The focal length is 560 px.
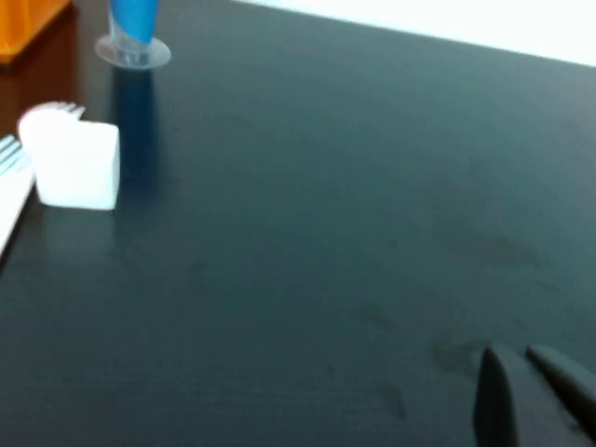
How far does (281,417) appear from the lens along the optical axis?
22.0 cm

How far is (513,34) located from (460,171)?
0.914ft

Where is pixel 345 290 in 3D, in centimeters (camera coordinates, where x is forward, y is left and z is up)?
(27.8, -2.4, -2.7)

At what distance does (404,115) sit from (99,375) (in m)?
0.302

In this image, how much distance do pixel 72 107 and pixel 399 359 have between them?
24.6cm

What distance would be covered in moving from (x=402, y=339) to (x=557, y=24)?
46.3 cm

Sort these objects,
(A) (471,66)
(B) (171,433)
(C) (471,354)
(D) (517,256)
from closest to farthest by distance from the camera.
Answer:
(B) (171,433), (C) (471,354), (D) (517,256), (A) (471,66)

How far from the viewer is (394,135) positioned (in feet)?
1.324

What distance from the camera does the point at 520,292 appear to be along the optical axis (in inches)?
11.89

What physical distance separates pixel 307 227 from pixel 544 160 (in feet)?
0.701

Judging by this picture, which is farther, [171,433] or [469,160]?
[469,160]

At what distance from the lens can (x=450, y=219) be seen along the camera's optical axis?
13.39 inches

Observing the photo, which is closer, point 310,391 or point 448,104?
point 310,391

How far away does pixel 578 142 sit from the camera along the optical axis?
45.3cm

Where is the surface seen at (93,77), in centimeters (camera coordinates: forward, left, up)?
(38.1, 13.6, 10.6)

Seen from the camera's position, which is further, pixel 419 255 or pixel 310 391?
pixel 419 255

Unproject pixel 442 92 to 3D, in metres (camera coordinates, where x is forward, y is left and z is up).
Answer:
(0.474, -0.122, 0.120)

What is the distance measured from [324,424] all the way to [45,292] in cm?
12.9

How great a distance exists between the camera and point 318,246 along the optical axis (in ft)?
0.979

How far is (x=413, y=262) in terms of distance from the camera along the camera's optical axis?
30.4 cm

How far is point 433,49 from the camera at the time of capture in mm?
542

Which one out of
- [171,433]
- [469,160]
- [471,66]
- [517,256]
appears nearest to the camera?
[171,433]

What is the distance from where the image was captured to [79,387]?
0.212 m
